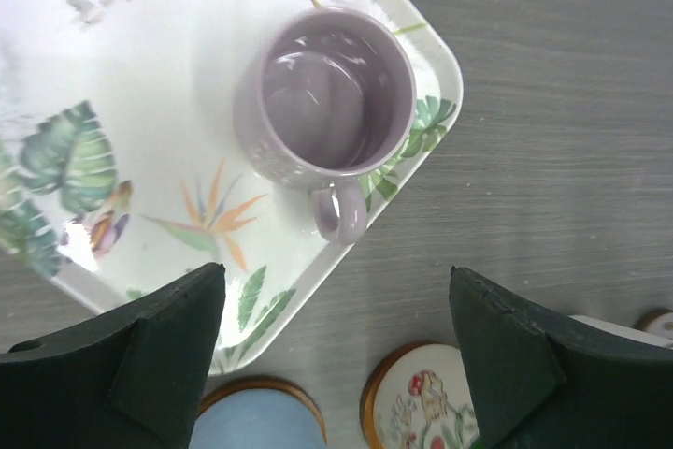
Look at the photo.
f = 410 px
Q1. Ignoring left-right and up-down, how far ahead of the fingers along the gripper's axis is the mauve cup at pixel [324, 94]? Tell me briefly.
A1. Still 18.4 cm.

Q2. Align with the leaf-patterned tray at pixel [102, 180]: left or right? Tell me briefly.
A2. Looks like left.

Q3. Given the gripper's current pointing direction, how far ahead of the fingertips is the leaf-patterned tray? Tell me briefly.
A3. 10.8 cm from the fingertips.

